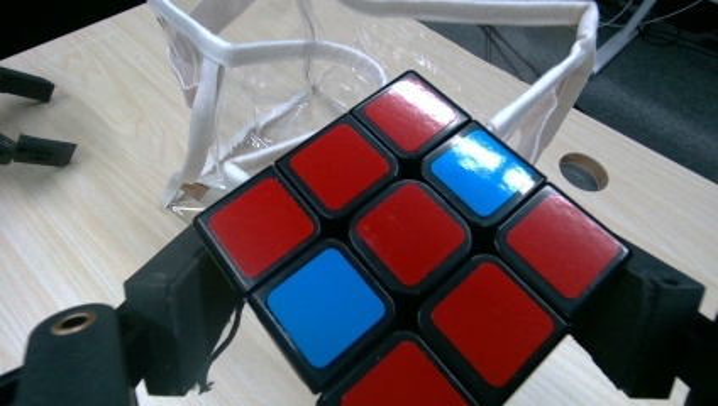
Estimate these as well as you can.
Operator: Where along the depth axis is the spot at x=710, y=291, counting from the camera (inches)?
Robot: 12.3
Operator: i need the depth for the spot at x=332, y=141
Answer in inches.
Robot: 2.5
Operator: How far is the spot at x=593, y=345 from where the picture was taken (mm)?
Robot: 72
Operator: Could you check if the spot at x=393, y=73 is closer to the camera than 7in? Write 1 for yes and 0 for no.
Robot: 0
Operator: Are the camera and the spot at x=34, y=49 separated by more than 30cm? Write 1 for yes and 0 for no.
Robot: 1
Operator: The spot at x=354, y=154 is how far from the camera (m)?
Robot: 0.063
